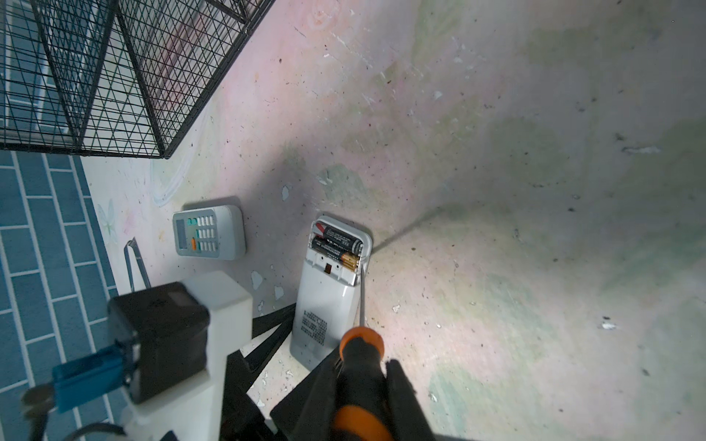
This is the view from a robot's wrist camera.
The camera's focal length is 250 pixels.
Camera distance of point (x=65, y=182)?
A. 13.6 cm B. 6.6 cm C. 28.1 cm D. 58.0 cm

D

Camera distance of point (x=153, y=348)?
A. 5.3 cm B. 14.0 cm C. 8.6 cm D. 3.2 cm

C

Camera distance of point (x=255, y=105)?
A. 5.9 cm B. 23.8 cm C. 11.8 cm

B

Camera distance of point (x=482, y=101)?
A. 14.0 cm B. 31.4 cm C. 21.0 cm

A

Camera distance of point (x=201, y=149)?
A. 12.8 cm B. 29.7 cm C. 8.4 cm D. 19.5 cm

B

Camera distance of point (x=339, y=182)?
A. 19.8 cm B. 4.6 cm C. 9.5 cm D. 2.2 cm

A

